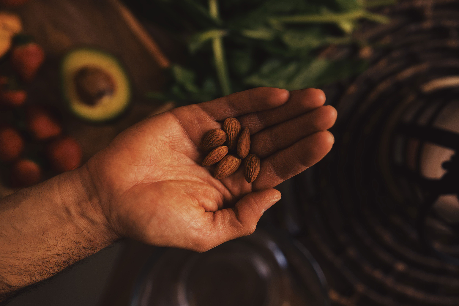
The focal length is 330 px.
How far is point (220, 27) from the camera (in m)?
0.342
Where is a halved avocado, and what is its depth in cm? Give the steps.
Position in the image: (94, 84)
Edges: (71, 51), (116, 116)
Size in pixels = √((116 − 71)² + (116 − 51)²) = 79 px
Real size ≈ 8.2 cm
Distance from the camera = focal length × real size ÷ size in pixels = 330 × 8.2 ÷ 79 = 34.3 cm
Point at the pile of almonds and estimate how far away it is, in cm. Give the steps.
Position in the image: (230, 151)
Edges: (214, 128), (252, 181)
Size in pixels = √((252 − 214)² + (181 − 128)²) = 65 px
Real size ≈ 5.0 cm
Distance from the camera = focal length × real size ÷ size in pixels = 330 × 5.0 ÷ 65 = 25.4 cm
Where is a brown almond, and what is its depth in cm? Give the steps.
Position in the image: (231, 131)
Edges: (231, 117), (232, 149)
Size in pixels = √((232 − 231)² + (149 − 117)²) = 32 px
Real size ≈ 2.6 cm
Distance from the camera = focal length × real size ÷ size in pixels = 330 × 2.6 ÷ 32 = 26.8 cm
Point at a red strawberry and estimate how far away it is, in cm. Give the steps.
Position in the image: (27, 59)
Edges: (22, 78), (31, 42)
Size in pixels = √((31 − 22)² + (78 − 42)²) = 37 px
Real size ≈ 3.8 cm
Distance from the camera = focal length × real size ÷ size in pixels = 330 × 3.8 ÷ 37 = 33.9 cm
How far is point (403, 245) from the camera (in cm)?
32.3
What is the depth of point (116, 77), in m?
0.345
